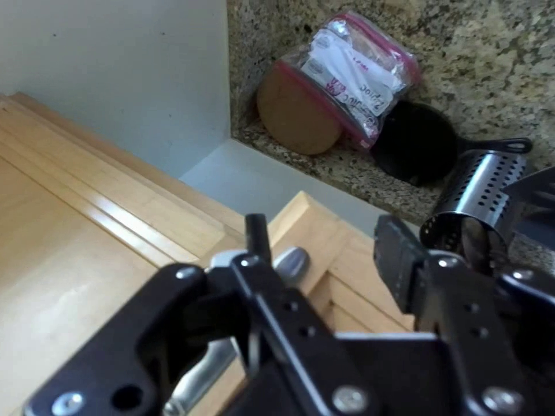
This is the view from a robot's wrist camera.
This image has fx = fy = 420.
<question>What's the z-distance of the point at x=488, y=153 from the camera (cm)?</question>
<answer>Depth: 68.7 cm.</answer>
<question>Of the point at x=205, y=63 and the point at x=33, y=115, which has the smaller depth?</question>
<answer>The point at x=33, y=115, it seems.</answer>
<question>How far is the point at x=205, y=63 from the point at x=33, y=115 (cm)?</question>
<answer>Around 38.8 cm, point to point.</answer>
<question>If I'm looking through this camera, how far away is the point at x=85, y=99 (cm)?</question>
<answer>About 54.7 cm from the camera.</answer>
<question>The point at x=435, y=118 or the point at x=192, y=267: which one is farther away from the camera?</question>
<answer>Farther: the point at x=435, y=118</answer>
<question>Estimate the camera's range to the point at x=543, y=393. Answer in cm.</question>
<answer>I'd say 8.4 cm.</answer>
